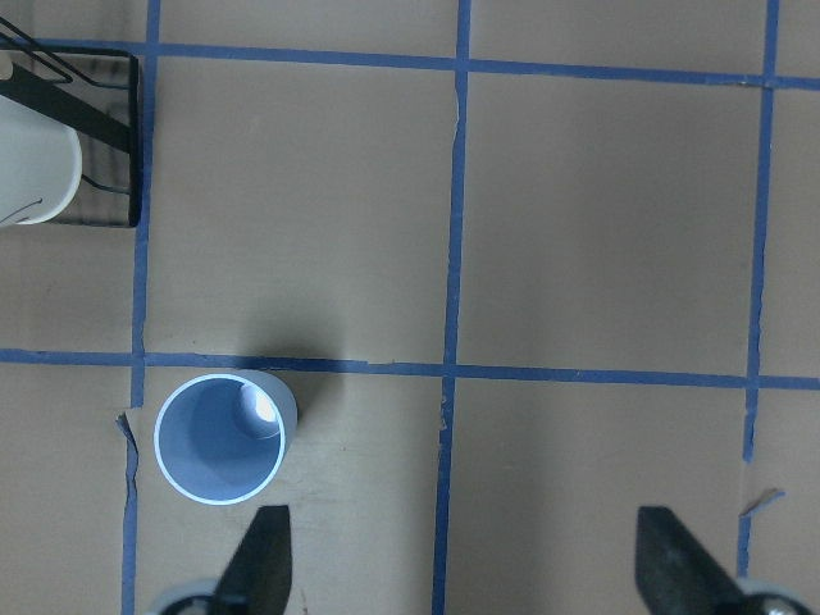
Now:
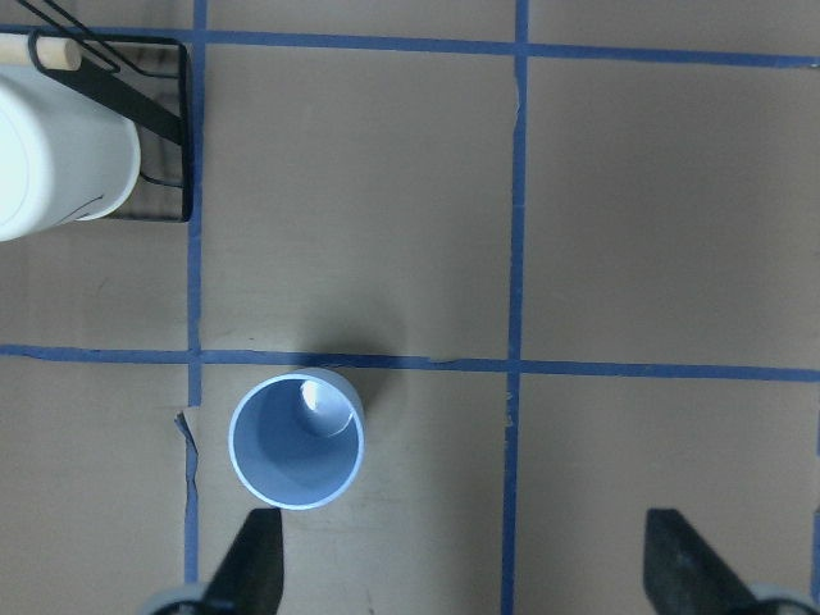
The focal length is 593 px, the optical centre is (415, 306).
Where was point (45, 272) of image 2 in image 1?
out of view
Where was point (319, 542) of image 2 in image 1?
hidden
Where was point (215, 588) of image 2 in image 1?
on the gripper
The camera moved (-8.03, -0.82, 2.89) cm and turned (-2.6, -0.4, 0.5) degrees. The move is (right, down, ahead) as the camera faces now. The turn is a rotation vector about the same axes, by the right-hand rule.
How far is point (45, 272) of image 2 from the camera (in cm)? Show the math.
Match in image 1: out of view, so can't triangulate
Depth by eye: about 43.0 cm
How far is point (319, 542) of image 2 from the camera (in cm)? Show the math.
Match in image 1: hidden, so can't triangulate
Depth by eye: about 44.5 cm
